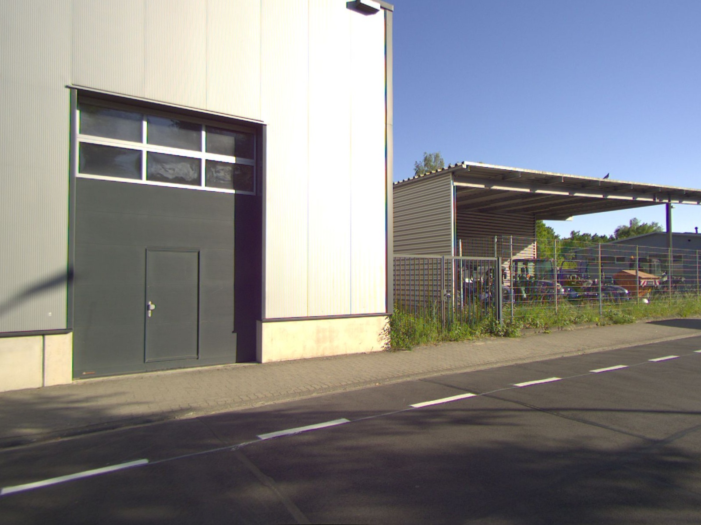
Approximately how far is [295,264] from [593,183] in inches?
578

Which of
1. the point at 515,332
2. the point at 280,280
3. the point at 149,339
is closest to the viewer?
the point at 149,339

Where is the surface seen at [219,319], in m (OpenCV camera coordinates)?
(-2.39, 1.00, 7.74)

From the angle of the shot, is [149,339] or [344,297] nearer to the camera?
[149,339]

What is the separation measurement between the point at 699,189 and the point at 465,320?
1941cm

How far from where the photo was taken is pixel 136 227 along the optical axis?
693cm

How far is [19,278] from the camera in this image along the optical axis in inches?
229

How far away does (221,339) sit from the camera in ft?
24.7

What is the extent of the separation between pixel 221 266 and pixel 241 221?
91cm

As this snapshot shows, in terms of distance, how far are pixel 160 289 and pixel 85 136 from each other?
2580 mm

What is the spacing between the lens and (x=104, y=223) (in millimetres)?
6676

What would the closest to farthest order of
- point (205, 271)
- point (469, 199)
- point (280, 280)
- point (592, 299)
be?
point (205, 271), point (280, 280), point (592, 299), point (469, 199)

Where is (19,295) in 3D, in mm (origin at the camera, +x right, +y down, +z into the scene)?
(-4646, 438, 5792)

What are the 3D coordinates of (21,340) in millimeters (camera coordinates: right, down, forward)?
(-4630, 1058, 5808)

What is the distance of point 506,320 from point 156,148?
10227 mm

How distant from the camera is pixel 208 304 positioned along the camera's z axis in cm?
756

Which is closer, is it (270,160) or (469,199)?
(270,160)

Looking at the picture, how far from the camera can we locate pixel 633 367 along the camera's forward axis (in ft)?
24.4

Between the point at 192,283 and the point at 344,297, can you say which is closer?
the point at 192,283

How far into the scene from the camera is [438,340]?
10.6 meters

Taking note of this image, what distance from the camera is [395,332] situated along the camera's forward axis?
955 cm

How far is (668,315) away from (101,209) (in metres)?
19.2

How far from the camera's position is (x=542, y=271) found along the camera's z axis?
13.5 metres
